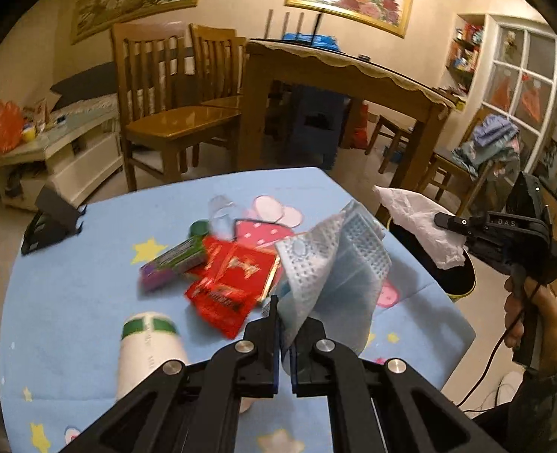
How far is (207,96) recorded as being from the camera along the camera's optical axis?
1165mm

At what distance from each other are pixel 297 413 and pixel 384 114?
99.58 inches

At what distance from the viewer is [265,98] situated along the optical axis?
75.4cm

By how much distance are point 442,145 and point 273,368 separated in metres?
2.490

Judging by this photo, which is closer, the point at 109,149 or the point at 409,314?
the point at 409,314

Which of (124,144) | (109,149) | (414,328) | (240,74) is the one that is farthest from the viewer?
(240,74)

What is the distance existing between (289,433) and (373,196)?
1.510 m

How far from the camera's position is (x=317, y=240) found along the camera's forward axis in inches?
3.89

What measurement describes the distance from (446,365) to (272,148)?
1759 mm

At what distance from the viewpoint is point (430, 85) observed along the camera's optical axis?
68.17 inches

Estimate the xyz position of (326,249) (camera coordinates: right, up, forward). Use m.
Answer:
(0.020, -0.010, 0.095)

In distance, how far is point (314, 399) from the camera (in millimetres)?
153

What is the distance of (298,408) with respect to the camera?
14.6cm

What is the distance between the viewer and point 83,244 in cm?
24.3

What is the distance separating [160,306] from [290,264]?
18.2 cm

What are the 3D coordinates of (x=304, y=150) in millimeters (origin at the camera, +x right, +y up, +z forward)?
(176, 519, 1494)

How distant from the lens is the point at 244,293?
0.203 meters

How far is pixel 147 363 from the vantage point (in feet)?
0.377

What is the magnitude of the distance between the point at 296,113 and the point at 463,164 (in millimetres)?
1173

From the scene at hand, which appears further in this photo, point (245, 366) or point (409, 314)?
point (409, 314)

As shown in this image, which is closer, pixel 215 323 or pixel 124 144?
pixel 215 323

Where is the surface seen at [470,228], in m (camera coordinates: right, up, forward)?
(0.221, 0.003, 0.197)

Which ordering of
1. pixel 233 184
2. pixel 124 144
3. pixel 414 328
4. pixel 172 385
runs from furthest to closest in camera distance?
pixel 124 144, pixel 233 184, pixel 414 328, pixel 172 385
